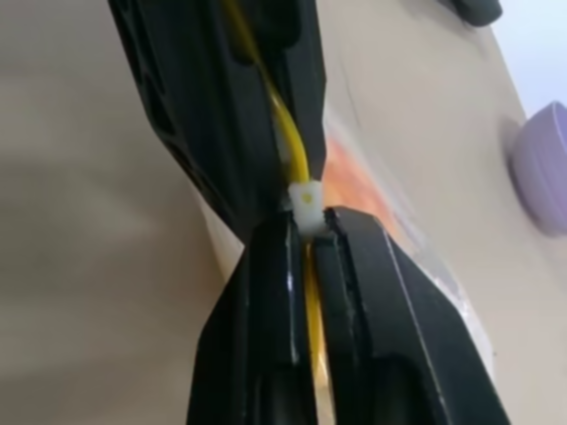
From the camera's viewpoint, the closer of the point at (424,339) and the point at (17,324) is the point at (424,339).
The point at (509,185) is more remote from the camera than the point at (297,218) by 12.4 inches.
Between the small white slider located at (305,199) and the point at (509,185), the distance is 14.0 inches.
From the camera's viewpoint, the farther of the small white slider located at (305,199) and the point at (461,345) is the small white slider located at (305,199).
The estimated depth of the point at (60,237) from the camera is 4.6 inches.
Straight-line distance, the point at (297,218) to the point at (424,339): 1.4 inches.
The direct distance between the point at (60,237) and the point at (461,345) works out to 3.6 inches.
